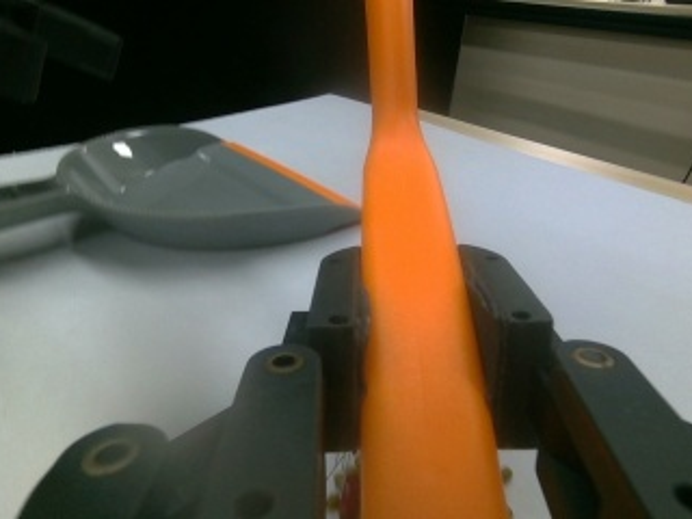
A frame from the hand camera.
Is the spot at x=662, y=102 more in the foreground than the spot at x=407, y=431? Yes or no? no
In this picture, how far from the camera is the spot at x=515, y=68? 141.7cm
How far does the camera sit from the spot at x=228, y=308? 22.2cm
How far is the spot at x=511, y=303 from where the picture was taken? 7.8cm
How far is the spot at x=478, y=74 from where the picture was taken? 151.2cm
